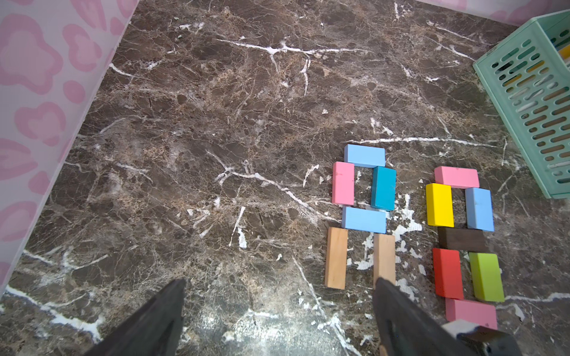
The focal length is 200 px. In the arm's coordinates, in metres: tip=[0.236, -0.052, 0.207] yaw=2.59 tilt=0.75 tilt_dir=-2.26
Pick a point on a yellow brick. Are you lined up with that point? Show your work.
Yellow brick: at (438, 192)
Spot straight below the gripper: (261, 254)
Gap right in the picture ≈ 0.270 m
Gap up in the picture ≈ 0.085 m
Picture right, in the arm's axes = (cos(yaw), sin(yaw)) = (cos(2.59), sin(2.59)) = (-0.852, 0.524)
Picture up, in the arm's axes = (-sin(yaw), cos(yaw)) = (-0.524, -0.852)
Move = gap right × picture right + gap up × picture up = 0.270 × (-0.852, 0.524) + 0.085 × (-0.524, -0.852) = (-0.275, 0.069) m
New position = tip + move = (0.236, -0.052) + (-0.275, 0.069) = (-0.039, 0.017) m
Length of the move = √((-0.275)² + 0.069²) = 0.284 m
Lined up (within 0.02 m)? 0.284 ≥ 0.02, so no
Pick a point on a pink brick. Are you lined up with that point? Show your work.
Pink brick: at (343, 169)
Spot straight below the gripper: (261, 254)
Gap right in the picture ≈ 0.121 m
Gap up in the picture ≈ 0.114 m
Picture right, in the arm's axes = (cos(yaw), sin(yaw)) = (cos(2.59), sin(2.59)) = (-0.852, 0.524)
Picture up, in the arm's axes = (-sin(yaw), cos(yaw)) = (-0.524, -0.852)
Move = gap right × picture right + gap up × picture up = 0.121 × (-0.852, 0.524) + 0.114 × (-0.524, -0.852) = (-0.163, -0.034) m
New position = tip + move = (0.236, -0.052) + (-0.163, -0.034) = (0.073, -0.086) m
Length of the move = √((-0.163)² + (-0.034)²) = 0.167 m
Lined up (within 0.02 m)? 0.167 ≥ 0.02, so no
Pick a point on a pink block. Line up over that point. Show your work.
Pink block: at (462, 178)
Spot straight below the gripper: (261, 254)
Gap right in the picture ≈ 0.314 m
Gap up in the picture ≈ 0.105 m
Picture right, in the arm's axes = (cos(yaw), sin(yaw)) = (cos(2.59), sin(2.59)) = (-0.852, 0.524)
Picture up, in the arm's axes = (-sin(yaw), cos(yaw)) = (-0.524, -0.852)
Move = gap right × picture right + gap up × picture up = 0.314 × (-0.852, 0.524) + 0.105 × (-0.524, -0.852) = (-0.323, 0.075) m
New position = tip + move = (0.236, -0.052) + (-0.323, 0.075) = (-0.087, 0.023) m
Length of the move = √((-0.323)² + 0.075²) = 0.332 m
Already lined up (within 0.02 m)? 0.332 ≥ 0.02, so no
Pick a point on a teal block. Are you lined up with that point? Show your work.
Teal block: at (384, 174)
Spot straight below the gripper: (261, 254)
Gap right in the picture ≈ 0.187 m
Gap up in the picture ≈ 0.109 m
Picture right, in the arm's axes = (cos(yaw), sin(yaw)) = (cos(2.59), sin(2.59)) = (-0.852, 0.524)
Picture up, in the arm's axes = (-sin(yaw), cos(yaw)) = (-0.524, -0.852)
Move = gap right × picture right + gap up × picture up = 0.187 × (-0.852, 0.524) + 0.109 × (-0.524, -0.852) = (-0.216, 0.005) m
New position = tip + move = (0.236, -0.052) + (-0.216, 0.005) = (0.020, -0.047) m
Length of the move = √((-0.216)² + 0.005²) = 0.216 m
Lined up (within 0.02 m)? 0.216 ≥ 0.02, so no
